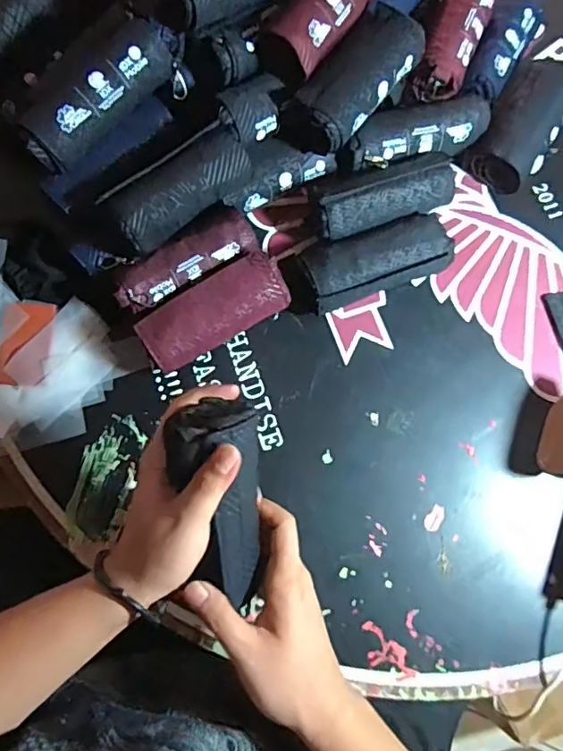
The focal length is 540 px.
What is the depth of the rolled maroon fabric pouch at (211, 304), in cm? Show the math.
Edge pixels: (145, 349), (280, 273)
Physical span ≈ 15.5 cm
Span in pixels = √((280 - 145)² + (349 - 273)²) = 155 px
Distance = focal length × physical span / span in pixels = 540 × 15.5 / 155 = 54.0 cm
